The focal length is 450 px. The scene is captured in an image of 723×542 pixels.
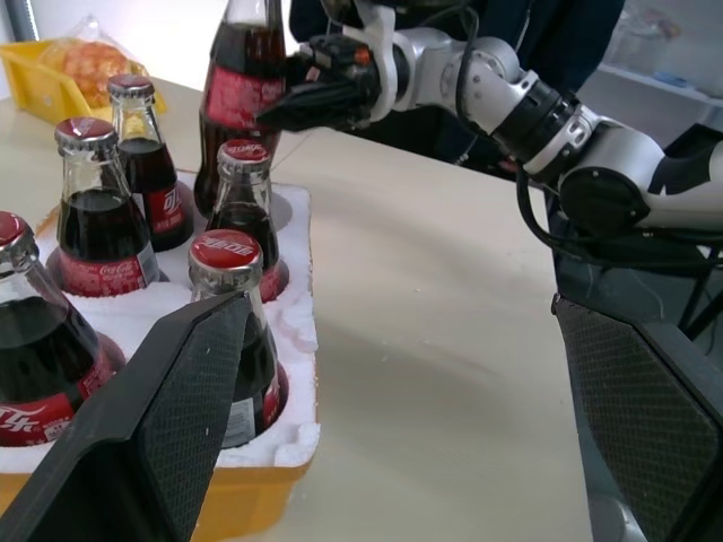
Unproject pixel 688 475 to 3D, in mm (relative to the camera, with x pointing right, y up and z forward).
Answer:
(46, -28, 62)

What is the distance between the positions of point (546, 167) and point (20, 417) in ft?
1.185

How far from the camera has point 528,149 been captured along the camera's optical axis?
0.349 m

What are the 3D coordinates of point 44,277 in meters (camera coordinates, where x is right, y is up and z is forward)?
(-0.125, -0.001, 0.176)

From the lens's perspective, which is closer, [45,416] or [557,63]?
[45,416]

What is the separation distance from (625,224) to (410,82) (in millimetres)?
198

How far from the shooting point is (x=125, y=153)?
0.301 metres

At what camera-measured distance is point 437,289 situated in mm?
475

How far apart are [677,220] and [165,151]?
375 mm

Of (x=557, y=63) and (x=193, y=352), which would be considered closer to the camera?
(x=193, y=352)

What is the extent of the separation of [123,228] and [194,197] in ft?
0.324

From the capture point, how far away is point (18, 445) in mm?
185

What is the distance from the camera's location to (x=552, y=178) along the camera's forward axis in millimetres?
354

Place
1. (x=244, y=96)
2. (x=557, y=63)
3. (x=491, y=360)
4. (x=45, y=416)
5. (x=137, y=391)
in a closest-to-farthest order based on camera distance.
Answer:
(x=137, y=391), (x=45, y=416), (x=244, y=96), (x=491, y=360), (x=557, y=63)

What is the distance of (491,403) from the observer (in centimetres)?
36.9

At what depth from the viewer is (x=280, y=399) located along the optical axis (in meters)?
0.226

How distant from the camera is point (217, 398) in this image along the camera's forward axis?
3.18 inches

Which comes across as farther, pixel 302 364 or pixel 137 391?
pixel 302 364

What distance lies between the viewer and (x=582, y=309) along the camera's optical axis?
3.57 inches

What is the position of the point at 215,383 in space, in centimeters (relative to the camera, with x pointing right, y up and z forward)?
(-2.6, -2.0, 8.0)

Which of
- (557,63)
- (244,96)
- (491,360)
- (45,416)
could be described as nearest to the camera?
(45,416)

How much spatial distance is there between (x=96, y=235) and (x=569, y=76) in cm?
85.3

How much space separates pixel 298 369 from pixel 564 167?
0.258 metres
